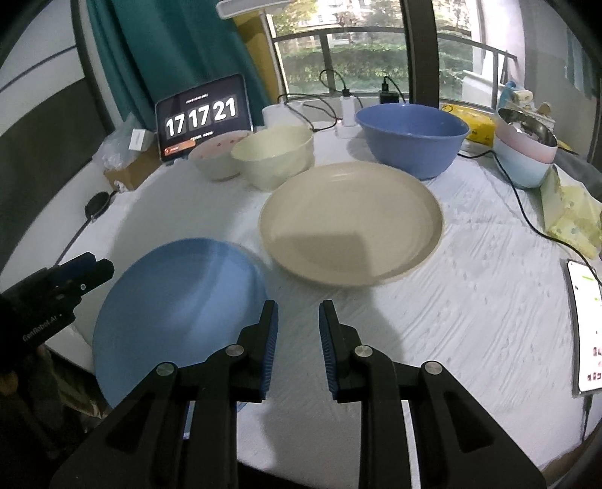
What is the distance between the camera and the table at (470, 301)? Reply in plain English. 0.156 metres.
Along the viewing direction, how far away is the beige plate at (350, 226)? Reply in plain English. That's 0.247 metres.
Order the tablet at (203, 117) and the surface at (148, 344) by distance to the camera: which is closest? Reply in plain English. The surface at (148, 344), by the look of it.
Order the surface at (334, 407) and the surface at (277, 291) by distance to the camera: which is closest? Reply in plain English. The surface at (334, 407) is closest.
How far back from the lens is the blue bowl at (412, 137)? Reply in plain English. 0.208 metres, roughly.
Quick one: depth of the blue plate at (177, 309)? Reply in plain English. I'd say 0.199 metres.
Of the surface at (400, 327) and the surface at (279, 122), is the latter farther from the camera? Yep
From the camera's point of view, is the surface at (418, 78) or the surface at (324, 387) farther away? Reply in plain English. I'd go with the surface at (418, 78).
